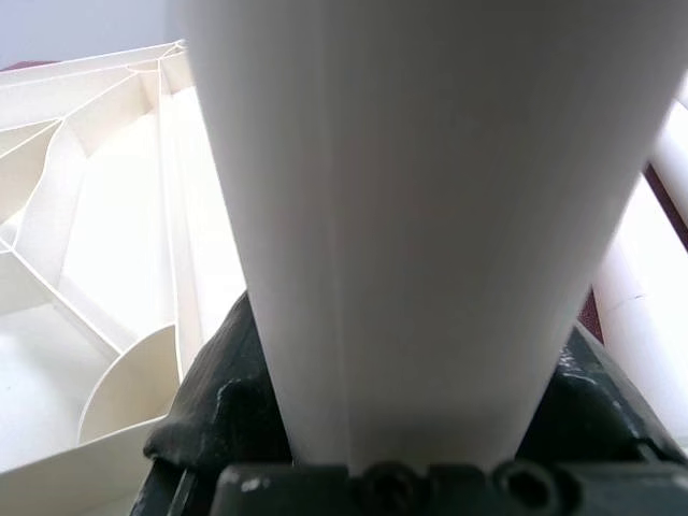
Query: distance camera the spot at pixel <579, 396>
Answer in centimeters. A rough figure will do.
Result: 6 cm
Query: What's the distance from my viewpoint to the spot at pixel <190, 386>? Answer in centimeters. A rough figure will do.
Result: 6 cm
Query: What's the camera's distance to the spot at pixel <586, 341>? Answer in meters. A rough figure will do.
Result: 0.07 m
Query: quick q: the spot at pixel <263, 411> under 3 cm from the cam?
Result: No
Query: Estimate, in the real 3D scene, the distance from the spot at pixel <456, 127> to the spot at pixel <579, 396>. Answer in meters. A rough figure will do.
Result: 0.04 m
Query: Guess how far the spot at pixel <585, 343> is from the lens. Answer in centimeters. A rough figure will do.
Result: 7 cm
